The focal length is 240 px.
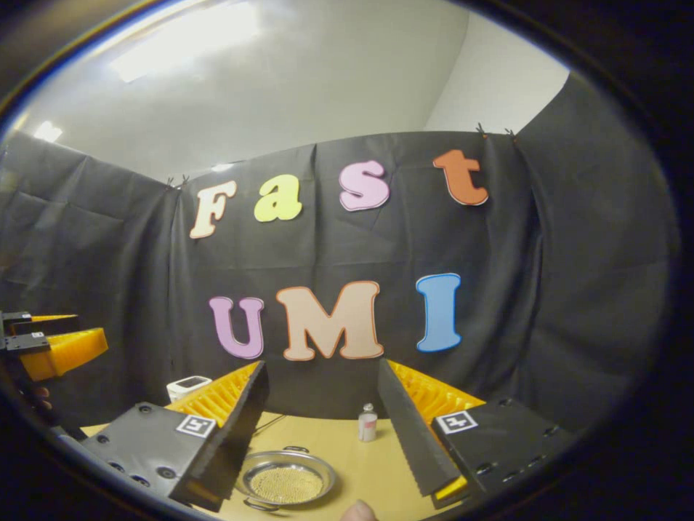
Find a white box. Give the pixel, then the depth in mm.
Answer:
(187,387), 618 mm

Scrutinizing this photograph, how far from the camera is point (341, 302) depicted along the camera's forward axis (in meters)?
0.763

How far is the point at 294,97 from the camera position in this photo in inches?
59.29

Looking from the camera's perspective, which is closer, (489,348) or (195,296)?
(489,348)

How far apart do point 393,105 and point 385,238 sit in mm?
1820

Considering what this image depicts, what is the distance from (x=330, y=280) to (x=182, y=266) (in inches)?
29.05

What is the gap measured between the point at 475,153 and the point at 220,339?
4.555 feet

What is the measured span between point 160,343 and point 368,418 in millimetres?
973

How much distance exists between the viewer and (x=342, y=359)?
0.739 metres

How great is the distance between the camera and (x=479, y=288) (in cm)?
68.8

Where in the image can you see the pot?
[286, 481]

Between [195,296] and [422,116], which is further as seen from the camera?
[422,116]

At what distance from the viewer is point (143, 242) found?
843 millimetres

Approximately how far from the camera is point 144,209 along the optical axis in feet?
2.854

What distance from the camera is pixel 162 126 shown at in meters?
1.319

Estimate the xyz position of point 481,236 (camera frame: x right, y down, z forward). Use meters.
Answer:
(0.476, -0.099, 0.718)

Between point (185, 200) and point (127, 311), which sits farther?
point (185, 200)

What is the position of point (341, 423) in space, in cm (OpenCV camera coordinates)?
(-0.1, 72.3, 70.5)

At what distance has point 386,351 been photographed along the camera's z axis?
2.335 ft

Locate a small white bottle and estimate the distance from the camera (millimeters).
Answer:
(368,424), 543 millimeters
